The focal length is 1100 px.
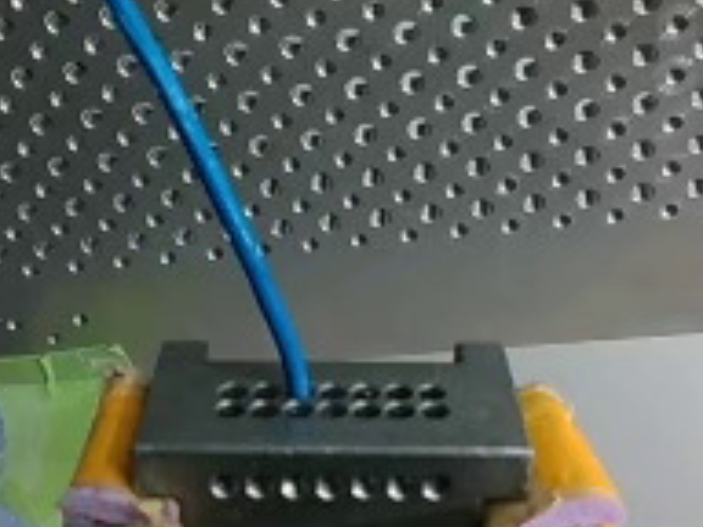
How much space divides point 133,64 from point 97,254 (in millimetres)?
89

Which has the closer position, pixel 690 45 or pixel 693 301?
pixel 690 45

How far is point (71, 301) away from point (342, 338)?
0.12 m

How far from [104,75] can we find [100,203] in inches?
2.29

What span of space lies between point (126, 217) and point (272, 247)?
5.8cm

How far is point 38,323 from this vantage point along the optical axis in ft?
1.54

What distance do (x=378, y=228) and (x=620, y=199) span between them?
9.1cm

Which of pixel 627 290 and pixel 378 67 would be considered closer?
pixel 378 67

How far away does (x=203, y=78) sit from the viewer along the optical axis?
1.263 feet

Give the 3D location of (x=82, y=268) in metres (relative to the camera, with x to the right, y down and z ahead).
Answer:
(-0.110, 0.002, 0.448)

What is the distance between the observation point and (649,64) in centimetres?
37.3

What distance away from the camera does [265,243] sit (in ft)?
1.44

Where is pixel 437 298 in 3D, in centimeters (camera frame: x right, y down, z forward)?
(3.5, 1.4, 44.6)

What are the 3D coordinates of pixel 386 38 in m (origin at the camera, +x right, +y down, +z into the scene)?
(0.012, -0.076, 0.372)

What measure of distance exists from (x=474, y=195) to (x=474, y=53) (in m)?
0.06

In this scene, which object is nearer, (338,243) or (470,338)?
(338,243)

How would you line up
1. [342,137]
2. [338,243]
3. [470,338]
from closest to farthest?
1. [342,137]
2. [338,243]
3. [470,338]

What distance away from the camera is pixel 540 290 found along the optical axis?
1.446 ft

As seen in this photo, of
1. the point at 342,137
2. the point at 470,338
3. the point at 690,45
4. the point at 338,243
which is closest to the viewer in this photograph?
the point at 690,45

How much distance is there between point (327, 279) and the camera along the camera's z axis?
1.456ft

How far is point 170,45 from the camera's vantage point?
37.7 centimetres

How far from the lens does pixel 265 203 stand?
420 mm

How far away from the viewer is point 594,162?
15.77 inches
